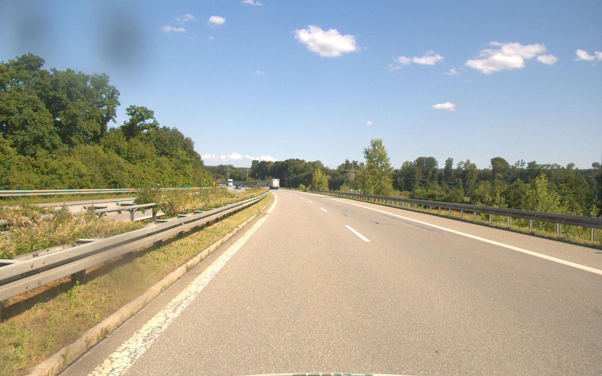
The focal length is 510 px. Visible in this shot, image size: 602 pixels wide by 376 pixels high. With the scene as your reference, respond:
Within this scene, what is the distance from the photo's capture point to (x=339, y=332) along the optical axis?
5.32 meters

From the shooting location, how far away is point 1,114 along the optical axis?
6811 cm

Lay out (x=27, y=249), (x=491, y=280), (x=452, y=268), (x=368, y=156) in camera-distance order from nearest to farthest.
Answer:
(x=27, y=249), (x=491, y=280), (x=452, y=268), (x=368, y=156)

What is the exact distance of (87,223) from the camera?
7758 mm

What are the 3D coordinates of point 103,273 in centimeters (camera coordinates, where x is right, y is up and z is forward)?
(-298, -124, 747)

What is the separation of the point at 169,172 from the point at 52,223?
228ft

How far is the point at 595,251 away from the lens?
485 inches

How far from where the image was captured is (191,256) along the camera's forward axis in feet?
32.7

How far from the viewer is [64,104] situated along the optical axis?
73071 millimetres

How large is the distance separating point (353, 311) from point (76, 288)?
3494mm

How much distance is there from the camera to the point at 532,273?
30.0 feet

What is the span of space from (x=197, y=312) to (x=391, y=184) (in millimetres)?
66850

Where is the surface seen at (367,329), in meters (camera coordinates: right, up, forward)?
(0.67, -1.49, 5.47)

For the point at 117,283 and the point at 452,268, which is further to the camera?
the point at 452,268

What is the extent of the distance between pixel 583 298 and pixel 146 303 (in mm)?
5910

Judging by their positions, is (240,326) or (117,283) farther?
(117,283)

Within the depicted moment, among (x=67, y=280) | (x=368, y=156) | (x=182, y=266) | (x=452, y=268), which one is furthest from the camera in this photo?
(x=368, y=156)

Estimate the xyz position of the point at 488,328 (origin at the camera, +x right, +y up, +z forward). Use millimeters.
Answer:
(1978, -1489, 5501)

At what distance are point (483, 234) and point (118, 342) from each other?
45.9 ft

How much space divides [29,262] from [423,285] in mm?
5496

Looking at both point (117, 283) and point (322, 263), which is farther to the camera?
point (322, 263)

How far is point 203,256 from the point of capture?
1042 cm

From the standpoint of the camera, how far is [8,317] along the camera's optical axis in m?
5.00
